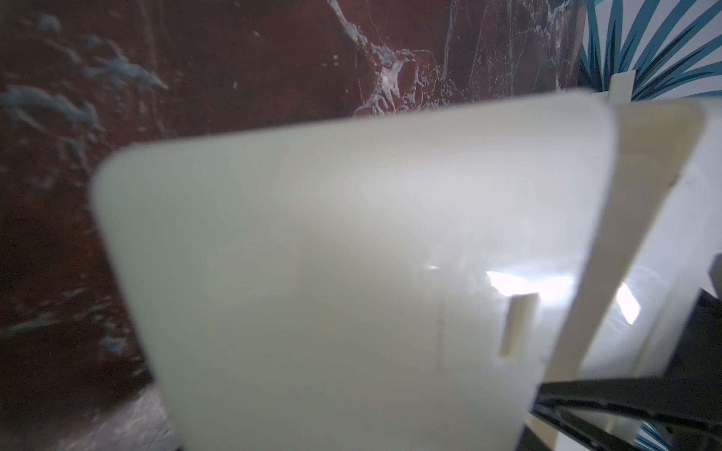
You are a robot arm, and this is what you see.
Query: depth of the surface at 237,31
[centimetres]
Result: 9.4 cm
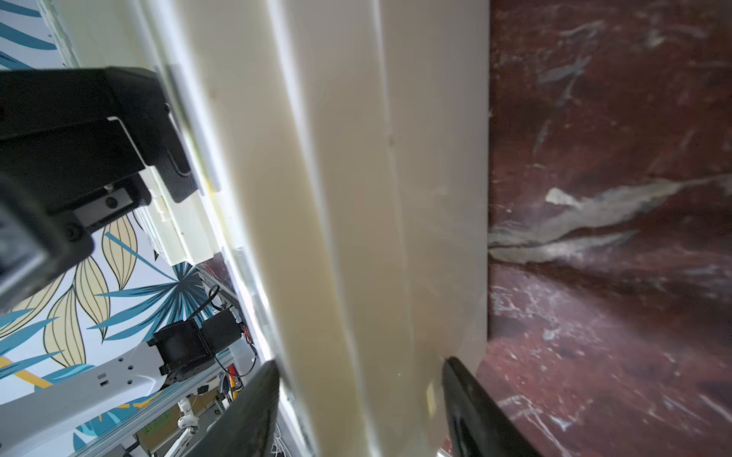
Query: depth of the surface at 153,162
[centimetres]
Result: 14.4 cm
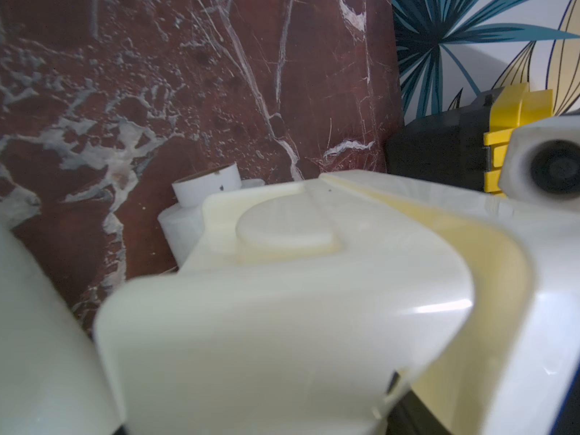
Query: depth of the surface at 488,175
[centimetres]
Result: 30.5 cm
